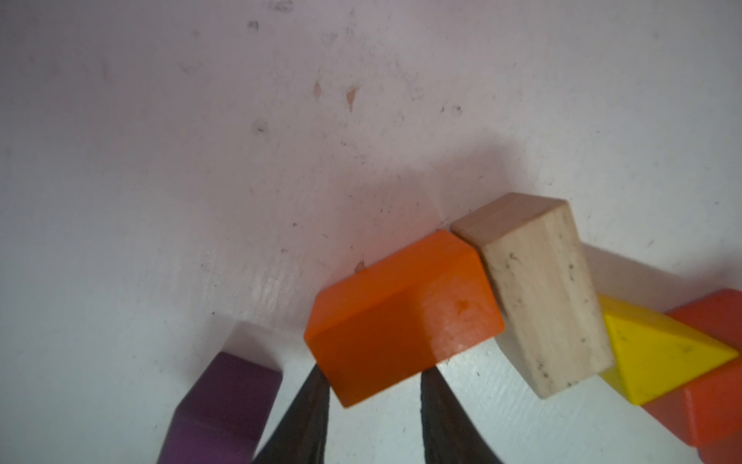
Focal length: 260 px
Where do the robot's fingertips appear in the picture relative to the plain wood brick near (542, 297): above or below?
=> below
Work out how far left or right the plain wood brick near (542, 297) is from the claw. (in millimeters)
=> right 54
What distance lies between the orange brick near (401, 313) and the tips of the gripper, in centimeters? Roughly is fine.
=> 3
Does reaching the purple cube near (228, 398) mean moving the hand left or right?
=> left
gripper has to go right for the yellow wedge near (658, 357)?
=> yes
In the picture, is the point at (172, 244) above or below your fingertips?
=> above
